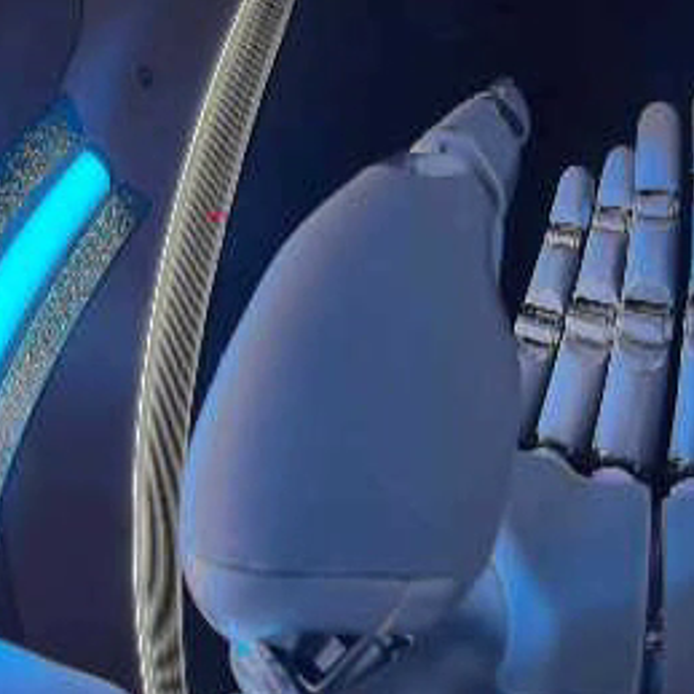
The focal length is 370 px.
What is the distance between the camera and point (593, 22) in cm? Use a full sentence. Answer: The z-distance from the camera to point (593, 22) is 51 cm.
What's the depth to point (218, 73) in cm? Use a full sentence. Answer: The camera sees point (218, 73) at a depth of 126 cm.
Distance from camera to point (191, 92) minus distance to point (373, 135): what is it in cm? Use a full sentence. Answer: Compared with point (373, 135), point (191, 92) is farther from the lens by 31 cm.
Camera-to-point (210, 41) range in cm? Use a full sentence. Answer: The camera is separated from point (210, 41) by 122 cm.
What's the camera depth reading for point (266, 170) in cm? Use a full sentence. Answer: The distance between the lens and point (266, 170) is 125 cm.
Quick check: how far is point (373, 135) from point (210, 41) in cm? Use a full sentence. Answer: The 3D distance between point (373, 135) and point (210, 41) comes to 87 cm.
